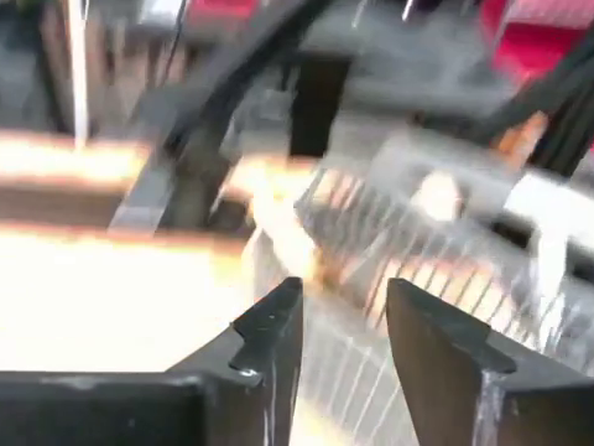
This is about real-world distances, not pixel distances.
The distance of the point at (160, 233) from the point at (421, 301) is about 407 mm.
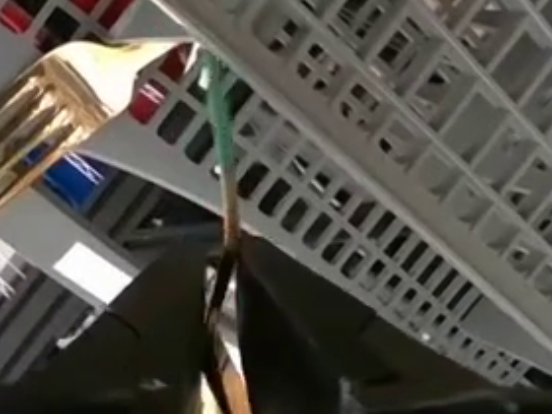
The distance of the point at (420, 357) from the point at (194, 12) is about 59 mm.
